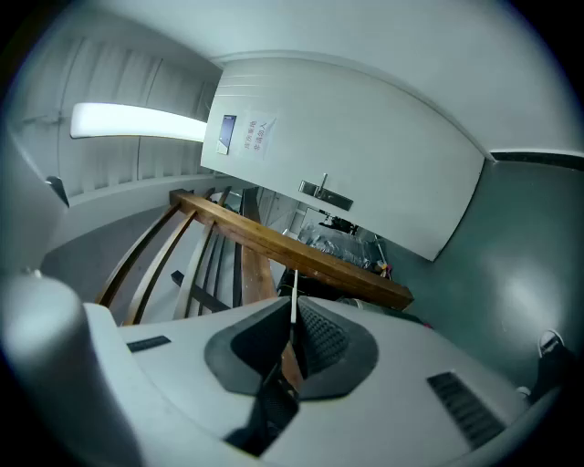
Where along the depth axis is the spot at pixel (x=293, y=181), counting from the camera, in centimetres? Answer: 86.0
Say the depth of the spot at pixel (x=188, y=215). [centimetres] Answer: 95.0
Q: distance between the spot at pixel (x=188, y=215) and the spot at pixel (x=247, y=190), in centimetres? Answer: 168.0
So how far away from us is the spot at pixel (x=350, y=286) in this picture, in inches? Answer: 36.4
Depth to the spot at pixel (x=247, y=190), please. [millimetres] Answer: 2492
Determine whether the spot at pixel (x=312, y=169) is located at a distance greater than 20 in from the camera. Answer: yes
